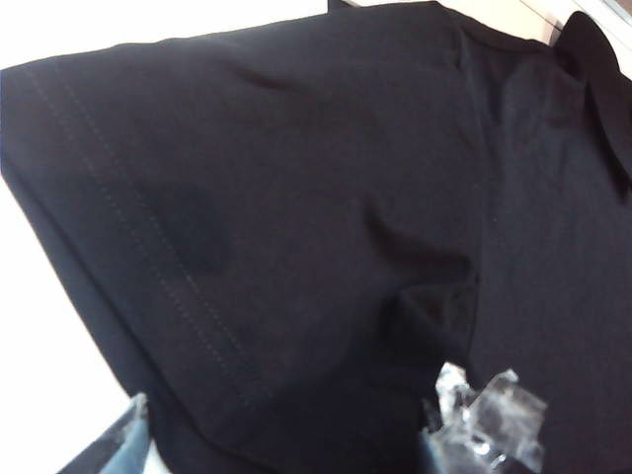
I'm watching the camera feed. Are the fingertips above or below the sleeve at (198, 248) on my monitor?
Below
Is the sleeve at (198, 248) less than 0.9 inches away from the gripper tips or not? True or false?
False
